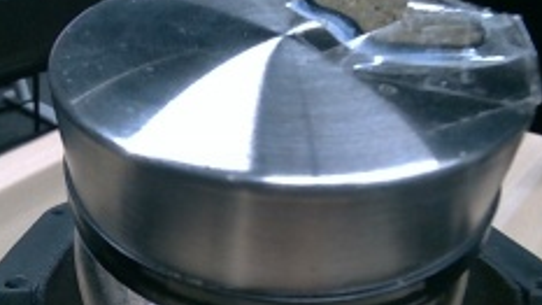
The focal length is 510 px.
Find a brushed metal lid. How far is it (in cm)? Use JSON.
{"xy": [296, 103], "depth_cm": 5.8}
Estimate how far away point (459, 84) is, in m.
0.061
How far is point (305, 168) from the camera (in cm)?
5.1
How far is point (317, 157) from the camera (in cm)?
5.2
